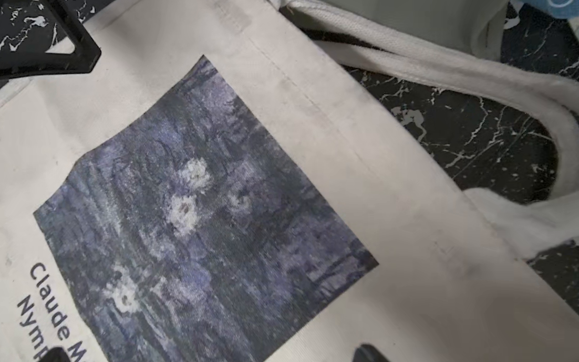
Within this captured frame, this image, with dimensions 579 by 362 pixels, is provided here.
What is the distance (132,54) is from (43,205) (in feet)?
0.418

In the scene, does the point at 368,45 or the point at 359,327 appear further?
the point at 368,45

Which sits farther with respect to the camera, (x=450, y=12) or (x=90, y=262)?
(x=450, y=12)

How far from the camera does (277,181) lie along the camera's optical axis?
23.6 cm

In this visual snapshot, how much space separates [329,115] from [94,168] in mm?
169

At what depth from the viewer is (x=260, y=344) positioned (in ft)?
0.719

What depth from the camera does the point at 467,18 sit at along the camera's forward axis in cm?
25.4

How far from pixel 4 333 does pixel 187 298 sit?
138 millimetres

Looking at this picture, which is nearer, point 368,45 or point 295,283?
point 295,283

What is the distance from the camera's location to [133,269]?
22.3 centimetres

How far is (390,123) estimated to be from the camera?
9.26 inches

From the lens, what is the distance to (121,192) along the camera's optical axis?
0.230 meters

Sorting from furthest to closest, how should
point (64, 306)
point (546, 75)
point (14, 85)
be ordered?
point (546, 75) → point (14, 85) → point (64, 306)

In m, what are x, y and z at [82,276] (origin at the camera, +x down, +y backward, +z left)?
(0.062, -0.225, 0.145)

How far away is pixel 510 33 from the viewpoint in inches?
12.57

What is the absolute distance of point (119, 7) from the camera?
26.1cm

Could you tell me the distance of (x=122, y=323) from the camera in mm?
220

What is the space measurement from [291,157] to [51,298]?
191 millimetres

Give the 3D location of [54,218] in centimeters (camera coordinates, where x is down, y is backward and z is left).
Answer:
(2.7, -23.2, 17.4)

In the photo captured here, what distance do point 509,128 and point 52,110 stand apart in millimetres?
351

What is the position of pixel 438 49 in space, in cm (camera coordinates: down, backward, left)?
(-8.9, -28.0, -10.3)

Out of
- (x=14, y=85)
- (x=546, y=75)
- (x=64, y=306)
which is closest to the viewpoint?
(x=64, y=306)

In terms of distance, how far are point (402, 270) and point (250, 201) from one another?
0.315 feet
